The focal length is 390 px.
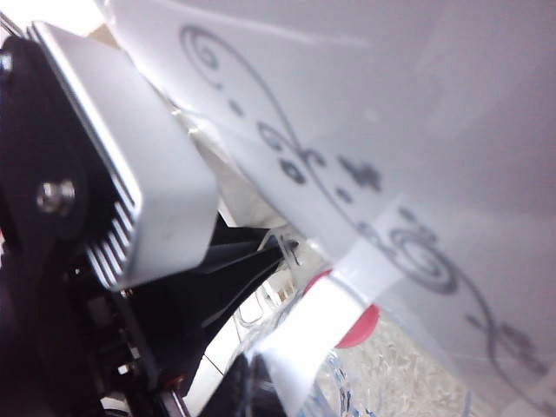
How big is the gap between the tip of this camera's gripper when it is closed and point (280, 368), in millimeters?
9

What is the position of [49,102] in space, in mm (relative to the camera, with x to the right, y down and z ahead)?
(-47, -21, 79)

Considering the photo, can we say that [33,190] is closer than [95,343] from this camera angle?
Yes

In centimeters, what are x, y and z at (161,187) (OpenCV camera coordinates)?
(-2.2, -0.4, 7.3)

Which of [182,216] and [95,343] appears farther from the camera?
[95,343]

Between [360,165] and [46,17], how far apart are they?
242 millimetres

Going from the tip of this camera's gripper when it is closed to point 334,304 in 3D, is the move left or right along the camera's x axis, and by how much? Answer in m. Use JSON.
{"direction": "right", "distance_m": 0.022}

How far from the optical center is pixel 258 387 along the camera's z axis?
8.3cm

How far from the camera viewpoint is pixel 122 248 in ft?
0.234

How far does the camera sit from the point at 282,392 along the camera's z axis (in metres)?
0.090

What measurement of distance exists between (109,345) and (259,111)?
0.099 meters

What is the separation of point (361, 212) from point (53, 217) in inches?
2.31

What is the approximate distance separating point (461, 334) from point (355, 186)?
32 mm

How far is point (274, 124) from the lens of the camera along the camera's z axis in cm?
6.1

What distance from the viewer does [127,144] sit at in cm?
7.6

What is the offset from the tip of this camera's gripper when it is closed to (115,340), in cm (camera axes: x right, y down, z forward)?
(-4.4, 0.5, 3.0)

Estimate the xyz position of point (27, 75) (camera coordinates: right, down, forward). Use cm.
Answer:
(-5.5, -2.8, 8.5)

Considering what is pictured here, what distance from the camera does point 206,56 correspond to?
0.062 m

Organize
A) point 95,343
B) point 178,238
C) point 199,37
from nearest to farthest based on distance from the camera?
1. point 199,37
2. point 178,238
3. point 95,343

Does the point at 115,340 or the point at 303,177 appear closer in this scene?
the point at 303,177

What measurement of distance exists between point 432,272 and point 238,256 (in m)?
0.121

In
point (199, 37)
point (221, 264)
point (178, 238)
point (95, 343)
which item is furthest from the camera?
point (221, 264)

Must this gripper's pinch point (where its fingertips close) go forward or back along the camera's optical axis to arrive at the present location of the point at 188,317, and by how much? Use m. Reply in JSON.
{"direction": "forward", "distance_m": 0.040}

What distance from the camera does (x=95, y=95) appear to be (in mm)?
82

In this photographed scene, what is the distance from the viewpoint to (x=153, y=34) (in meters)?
0.074

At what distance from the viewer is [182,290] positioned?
14.1 cm

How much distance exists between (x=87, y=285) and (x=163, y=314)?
2.6 cm
